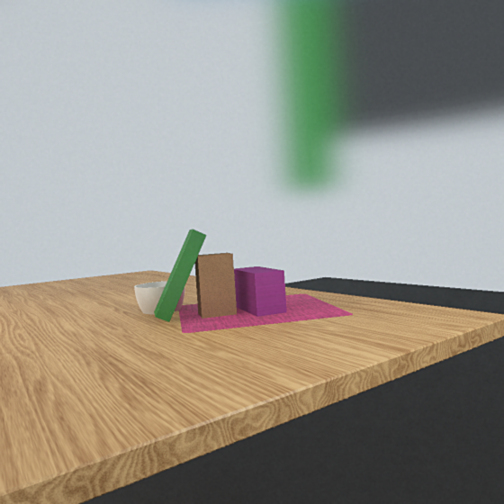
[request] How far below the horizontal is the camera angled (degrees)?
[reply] 3 deg
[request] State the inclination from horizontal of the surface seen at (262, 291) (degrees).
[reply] 90 deg
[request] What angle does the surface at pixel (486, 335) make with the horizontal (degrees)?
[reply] 90 deg
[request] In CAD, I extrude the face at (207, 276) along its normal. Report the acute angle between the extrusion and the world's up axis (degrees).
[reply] 90 deg
